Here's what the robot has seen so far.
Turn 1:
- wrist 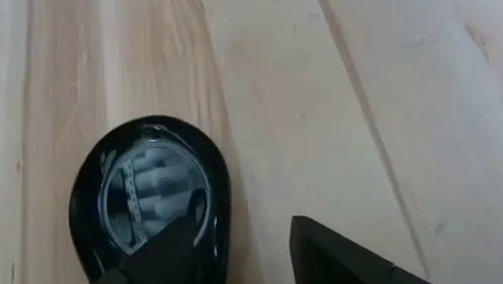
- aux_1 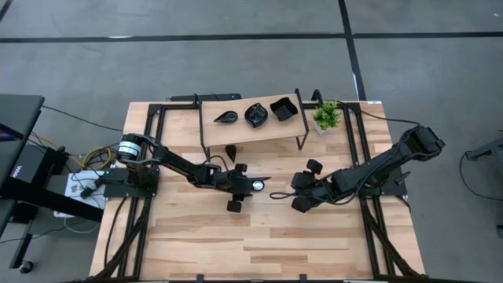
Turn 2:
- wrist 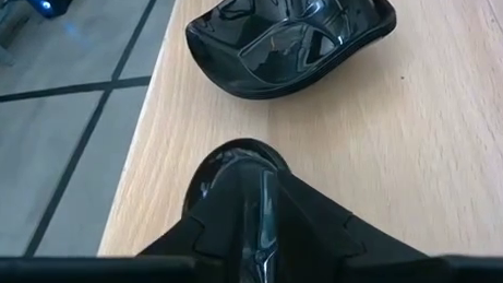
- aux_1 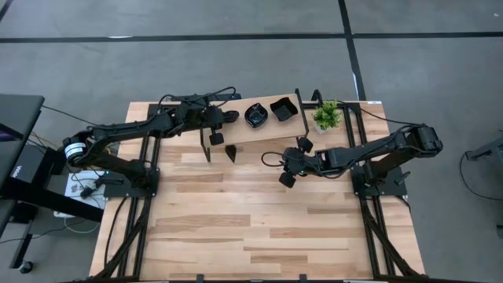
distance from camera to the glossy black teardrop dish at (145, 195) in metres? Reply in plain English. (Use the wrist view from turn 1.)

I'd say 0.115 meters.

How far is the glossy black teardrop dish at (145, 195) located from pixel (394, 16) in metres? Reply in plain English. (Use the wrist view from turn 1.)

That's roughly 0.111 meters.

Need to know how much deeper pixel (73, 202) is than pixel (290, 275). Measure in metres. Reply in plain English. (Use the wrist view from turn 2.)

Just about 1.637 meters.

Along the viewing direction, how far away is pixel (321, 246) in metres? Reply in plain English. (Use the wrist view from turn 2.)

Roughly 0.067 meters.

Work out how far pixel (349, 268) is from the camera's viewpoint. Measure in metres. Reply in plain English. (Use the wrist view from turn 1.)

Close to 0.074 meters.

